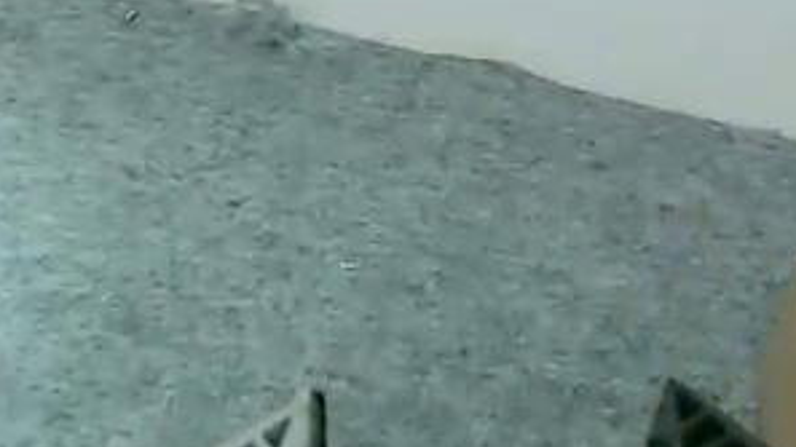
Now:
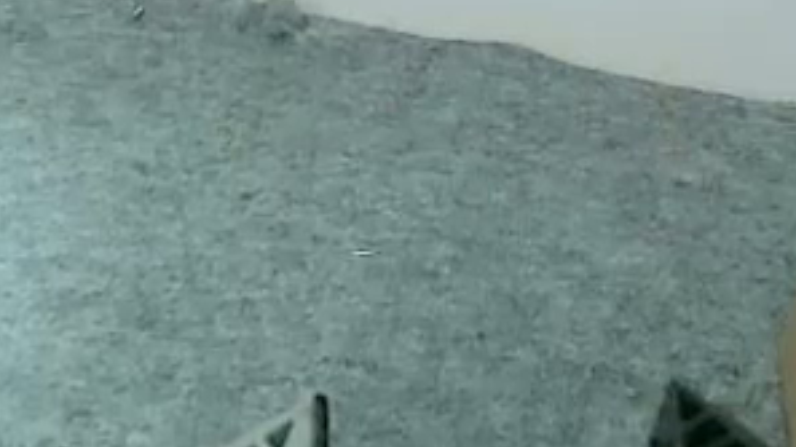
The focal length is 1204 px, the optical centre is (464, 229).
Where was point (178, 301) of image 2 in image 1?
[163, 307]
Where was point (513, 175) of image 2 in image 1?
[499, 192]
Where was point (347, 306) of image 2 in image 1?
[331, 318]
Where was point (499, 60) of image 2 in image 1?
[489, 77]
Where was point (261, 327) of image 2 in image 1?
[245, 336]
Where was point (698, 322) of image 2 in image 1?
[678, 346]
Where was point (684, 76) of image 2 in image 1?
[672, 100]
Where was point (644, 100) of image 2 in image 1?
[631, 122]
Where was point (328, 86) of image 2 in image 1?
[318, 97]
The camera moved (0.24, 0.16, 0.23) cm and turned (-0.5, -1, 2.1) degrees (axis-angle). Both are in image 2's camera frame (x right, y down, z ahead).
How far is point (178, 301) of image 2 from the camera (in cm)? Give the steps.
Match in image 1: (163, 307)
Lens distortion: small
With the camera's turn undone = (163, 307) rotated by (0.5, 1, -2.1) degrees = (188, 307)
Shift in x = 188 - 178 = 10 px
Pixels from centre = 188 - 464 = -276 px
Depth = (focal length * move right - pixels from centre * move ahead) / shift = (1204 * 0.24 - (-276) * 0.23) / 10 = (288.96 - (-63.48)) / 10 = 352.44 / 10 = 35.2 cm
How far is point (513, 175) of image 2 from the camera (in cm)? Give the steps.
Match in image 1: (499, 192)
Lens distortion: small
With the camera's turn undone = (499, 192) rotated by (0.5, 1, -2.1) degrees = (518, 180)
Shift in x = 518 - 513 = 5 px, too small to triangulate
Depth ≈ 41.8 cm
